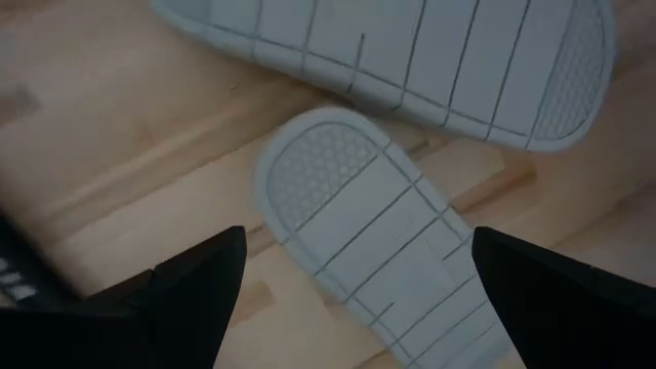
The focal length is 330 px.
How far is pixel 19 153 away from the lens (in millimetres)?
195

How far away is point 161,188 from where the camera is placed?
0.714 feet

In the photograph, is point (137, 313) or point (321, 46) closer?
point (137, 313)

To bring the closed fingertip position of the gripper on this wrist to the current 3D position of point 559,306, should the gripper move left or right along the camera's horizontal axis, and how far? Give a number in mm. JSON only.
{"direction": "right", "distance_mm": 40}

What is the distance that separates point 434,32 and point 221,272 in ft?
0.51

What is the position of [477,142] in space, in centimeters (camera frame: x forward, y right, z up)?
(26.0, 11.6, 3.5)

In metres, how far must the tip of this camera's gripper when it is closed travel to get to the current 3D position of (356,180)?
0.07

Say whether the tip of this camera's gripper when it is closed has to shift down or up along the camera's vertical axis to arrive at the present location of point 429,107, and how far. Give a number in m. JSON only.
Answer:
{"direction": "up", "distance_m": 0.062}

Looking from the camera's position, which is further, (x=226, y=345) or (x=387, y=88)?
(x=226, y=345)

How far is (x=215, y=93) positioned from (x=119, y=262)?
5.19 inches

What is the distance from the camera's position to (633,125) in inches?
11.42

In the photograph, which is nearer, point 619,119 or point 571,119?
point 571,119

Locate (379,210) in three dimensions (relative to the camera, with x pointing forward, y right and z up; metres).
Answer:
(0.186, 0.028, -0.013)

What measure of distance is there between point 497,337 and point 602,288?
0.652 feet

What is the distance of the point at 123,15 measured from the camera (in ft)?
0.62

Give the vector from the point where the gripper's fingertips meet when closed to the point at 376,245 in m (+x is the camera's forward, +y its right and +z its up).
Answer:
(0.081, 0.017, -0.014)

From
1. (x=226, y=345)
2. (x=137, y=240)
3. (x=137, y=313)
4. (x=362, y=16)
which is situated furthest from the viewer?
(x=226, y=345)

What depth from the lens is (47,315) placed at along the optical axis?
0.134ft

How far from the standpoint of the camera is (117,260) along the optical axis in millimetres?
223

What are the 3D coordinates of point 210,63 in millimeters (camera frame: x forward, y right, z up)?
(206, -74, 78)

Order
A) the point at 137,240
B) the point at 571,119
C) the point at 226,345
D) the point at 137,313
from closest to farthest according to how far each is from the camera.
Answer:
the point at 137,313
the point at 571,119
the point at 137,240
the point at 226,345

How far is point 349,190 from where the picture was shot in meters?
0.18

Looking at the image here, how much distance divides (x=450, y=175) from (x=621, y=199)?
18.6 centimetres

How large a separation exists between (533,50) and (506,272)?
0.468ft

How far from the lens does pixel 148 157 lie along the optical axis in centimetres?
21.1

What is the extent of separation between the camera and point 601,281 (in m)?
0.07

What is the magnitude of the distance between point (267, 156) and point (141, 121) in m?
0.10
